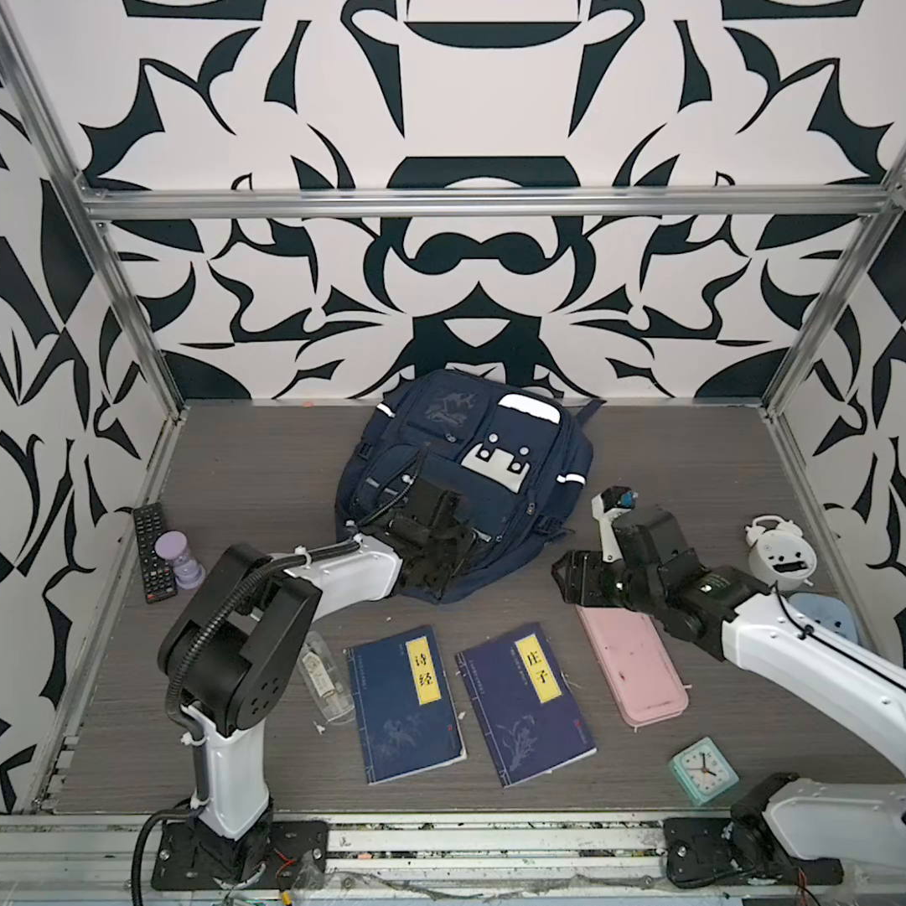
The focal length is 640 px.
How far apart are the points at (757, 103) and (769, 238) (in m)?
0.222
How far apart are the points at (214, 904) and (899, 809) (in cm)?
70.1
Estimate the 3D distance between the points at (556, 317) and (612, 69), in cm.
40.2
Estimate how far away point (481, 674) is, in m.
0.894
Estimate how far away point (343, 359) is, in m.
1.211
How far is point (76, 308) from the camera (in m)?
0.972
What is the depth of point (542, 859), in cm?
76.2
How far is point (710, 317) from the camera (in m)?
1.149
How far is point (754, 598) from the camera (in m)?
0.590
